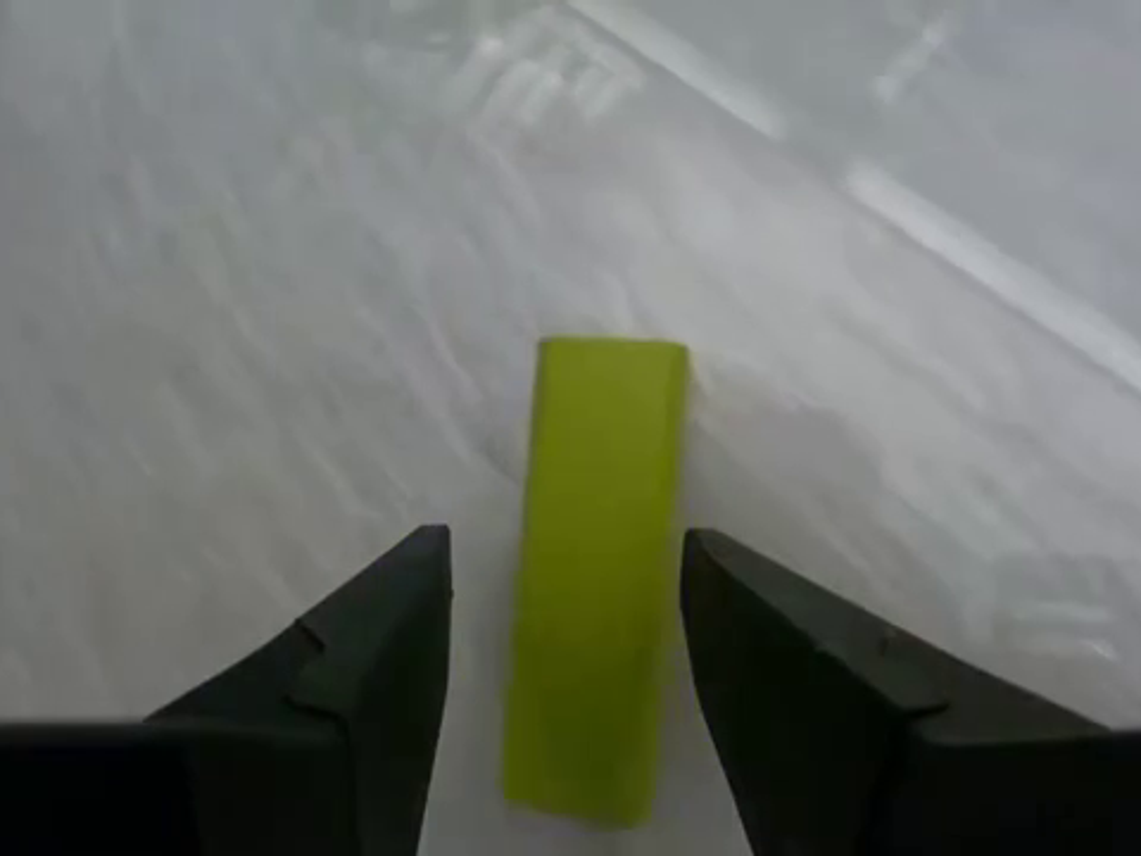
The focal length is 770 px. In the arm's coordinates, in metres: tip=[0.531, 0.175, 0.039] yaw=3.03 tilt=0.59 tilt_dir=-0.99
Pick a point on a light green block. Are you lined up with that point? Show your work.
Light green block: at (593, 571)
Going straight down, the gripper lands at: (609, 553)
Offset right in the picture ~ -0.003 m
Offset up in the picture ~ -0.002 m
Picture right, in the arm's axes = (cos(yaw), sin(yaw)) = (cos(3.03), sin(3.03)) = (-0.994, 0.111)
Picture up, in the arm's axes = (-sin(yaw), cos(yaw)) = (-0.111, -0.994)
Move = offset right * picture right + offset up * picture up = -0.003 * (-0.994, 0.111) + (-0.002) * (-0.111, -0.994) = (0.003, 0.002) m
Goal = tip + move = (0.531, 0.175) + (0.003, 0.002) = (0.534, 0.177) m
Length of the move = sqrt(0.003**2 + 0.002**2) = 0.004 m
Lined up (within 0.02 m)? 0.004 < 0.02, so yes
